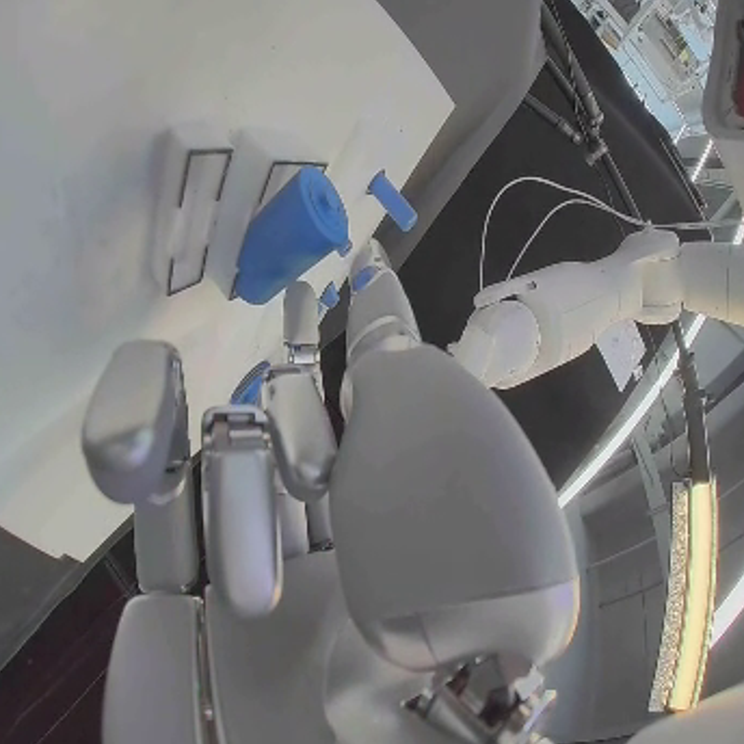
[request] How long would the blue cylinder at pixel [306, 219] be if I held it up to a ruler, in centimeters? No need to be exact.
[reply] 6cm
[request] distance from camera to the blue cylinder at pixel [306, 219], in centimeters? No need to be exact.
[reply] 11cm
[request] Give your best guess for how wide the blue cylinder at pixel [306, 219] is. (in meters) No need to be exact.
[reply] 0.03m
